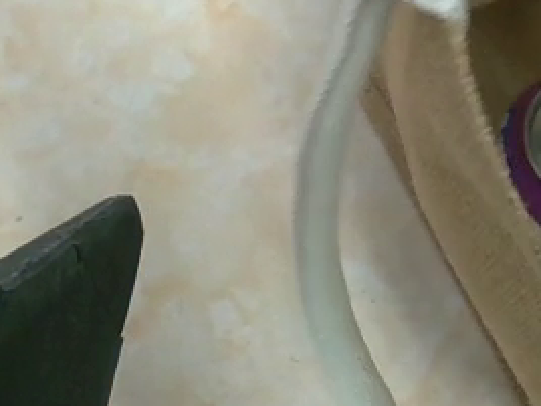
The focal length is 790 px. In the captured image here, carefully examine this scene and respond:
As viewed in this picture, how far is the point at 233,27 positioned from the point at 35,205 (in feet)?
0.437

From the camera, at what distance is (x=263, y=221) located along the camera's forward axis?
0.388 m

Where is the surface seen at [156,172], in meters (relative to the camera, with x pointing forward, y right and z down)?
(0.399, -0.055, -0.016)

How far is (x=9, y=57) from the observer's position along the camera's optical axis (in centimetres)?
42.1

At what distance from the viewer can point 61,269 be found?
0.119 metres

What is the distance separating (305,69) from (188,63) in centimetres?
6.1

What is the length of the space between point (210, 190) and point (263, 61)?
7.4 centimetres

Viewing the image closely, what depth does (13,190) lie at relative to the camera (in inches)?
15.80

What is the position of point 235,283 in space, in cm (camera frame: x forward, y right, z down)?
(38.1, -1.5, 3.7)

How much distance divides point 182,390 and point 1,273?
0.878 feet

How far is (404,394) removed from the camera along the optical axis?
36.3cm

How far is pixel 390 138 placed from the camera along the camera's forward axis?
38.6cm

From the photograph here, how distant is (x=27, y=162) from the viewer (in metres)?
0.405

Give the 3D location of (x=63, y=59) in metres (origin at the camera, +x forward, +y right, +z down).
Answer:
(0.419, -0.106, -0.075)

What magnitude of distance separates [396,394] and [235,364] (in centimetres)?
7.4

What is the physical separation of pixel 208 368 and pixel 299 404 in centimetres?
4.4

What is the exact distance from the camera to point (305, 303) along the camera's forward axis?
1.226 ft

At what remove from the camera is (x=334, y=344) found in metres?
0.365
